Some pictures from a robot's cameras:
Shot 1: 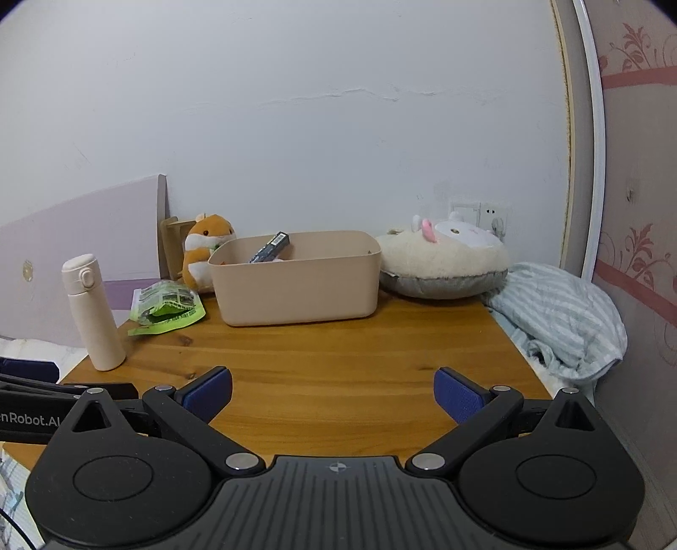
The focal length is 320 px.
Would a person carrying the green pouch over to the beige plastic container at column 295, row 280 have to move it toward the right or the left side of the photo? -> right
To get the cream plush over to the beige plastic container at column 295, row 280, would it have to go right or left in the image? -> left
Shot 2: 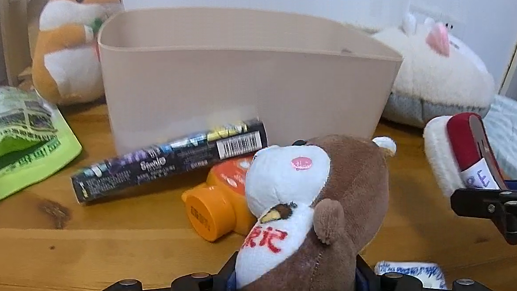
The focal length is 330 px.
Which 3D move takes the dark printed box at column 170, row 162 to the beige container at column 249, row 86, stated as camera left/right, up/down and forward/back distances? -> right by 59 mm / up by 59 mm / forward by 11 mm
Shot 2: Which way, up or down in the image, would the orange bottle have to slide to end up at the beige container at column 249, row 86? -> up
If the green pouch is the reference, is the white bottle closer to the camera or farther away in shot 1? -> closer
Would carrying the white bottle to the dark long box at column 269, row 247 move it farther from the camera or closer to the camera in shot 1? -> farther
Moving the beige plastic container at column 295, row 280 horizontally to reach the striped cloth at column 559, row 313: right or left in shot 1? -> right
